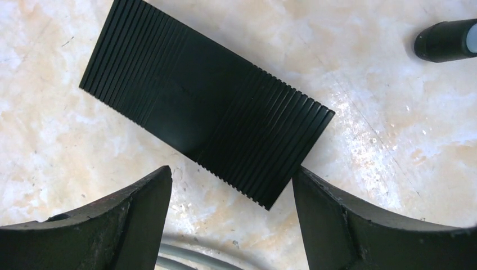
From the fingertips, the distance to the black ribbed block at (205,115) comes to 37 millimetres.
